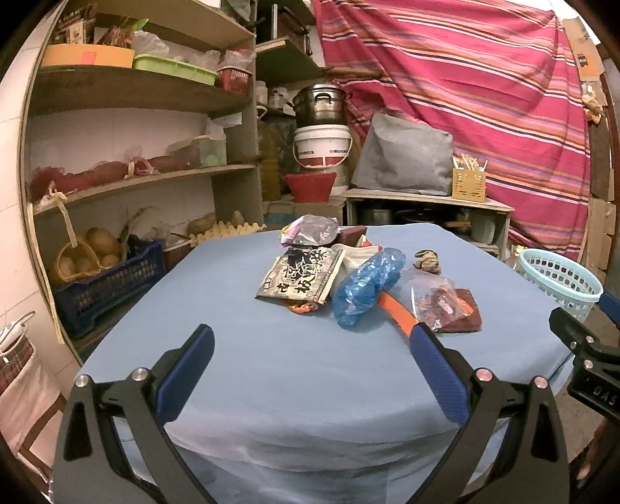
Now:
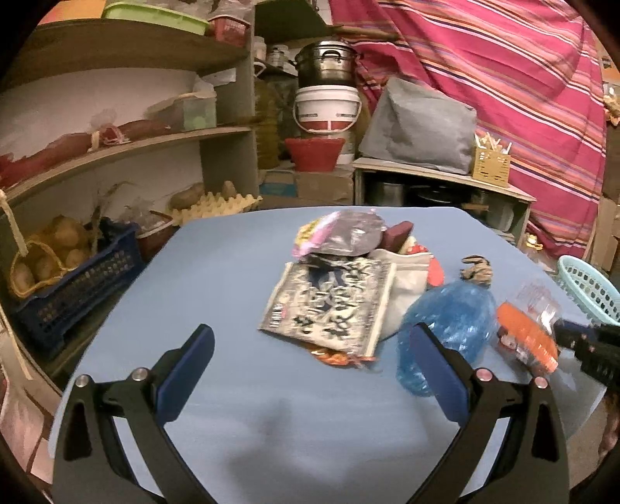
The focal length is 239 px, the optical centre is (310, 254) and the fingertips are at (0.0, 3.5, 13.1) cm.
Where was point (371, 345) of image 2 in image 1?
[323, 295]
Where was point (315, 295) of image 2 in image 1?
[291, 271]
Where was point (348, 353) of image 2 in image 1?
[308, 300]
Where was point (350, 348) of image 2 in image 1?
[309, 296]
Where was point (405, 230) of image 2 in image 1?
[358, 231]
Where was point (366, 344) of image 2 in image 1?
[320, 294]
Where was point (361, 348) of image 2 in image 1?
[316, 296]
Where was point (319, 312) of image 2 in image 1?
[293, 280]
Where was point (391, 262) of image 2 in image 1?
[343, 249]
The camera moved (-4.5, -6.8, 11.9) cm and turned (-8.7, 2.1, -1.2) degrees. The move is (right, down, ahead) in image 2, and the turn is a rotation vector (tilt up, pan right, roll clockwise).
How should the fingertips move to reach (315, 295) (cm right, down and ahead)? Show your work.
In image 1: (291, 271)
Lens distortion: small
Corrected for the turn = (291, 271) rotated by (8.7, -2.1, 1.2) degrees = (282, 234)
Parallax in y = 234 - 295 = -61 px
Pixels from centre = 234 - 254 = -20 px
Depth = (focal length × move down - pixels from centre × move ahead) / parallax = (239 × (-6.8) - (-20) × 11.9) / (-61) = (-1625.2 - (-238)) / (-61) = -1387.2 / (-61) = 22.7 cm
Right of the camera = (x - centre x) × depth / focal length = (315 - 310) × 22.7 / 239 = 0.5 cm
Down from the camera = (y - centre y) × depth / focal length = (295 - 254) × 22.7 / 239 = 3.9 cm
From the fingertips = (right, down, depth) - fingertips = (0.5, 3.9, 22.7) - (0.0, 3.5, 13.1) = (0.5, 0.4, 9.6) cm
Would closing now pinch that exact spot? no
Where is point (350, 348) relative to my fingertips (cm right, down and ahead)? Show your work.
In image 1: (309, 296)
Lens distortion: small
Corrected for the turn = (309, 296) rotated by (8.7, -2.1, 1.2) degrees = (300, 259)
Parallax in y = 259 - 348 = -89 px
Pixels from centre = 259 - 254 = 5 px
Depth = (focal length × move down - pixels from centre × move ahead) / parallax = (239 × (-6.8) - 5 × 11.9) / (-89) = (-1625.2 - 59.5) / (-89) = -1684.7 / (-89) = 18.9 cm
Right of the camera ≈ 3.4 cm
Down from the camera ≈ 7.9 cm
From the fingertips = (right, down, depth) - fingertips = (3.4, 7.9, 18.9) - (0.0, 3.5, 13.1) = (3.4, 4.4, 5.8) cm
Would closing now pinch that exact spot? no
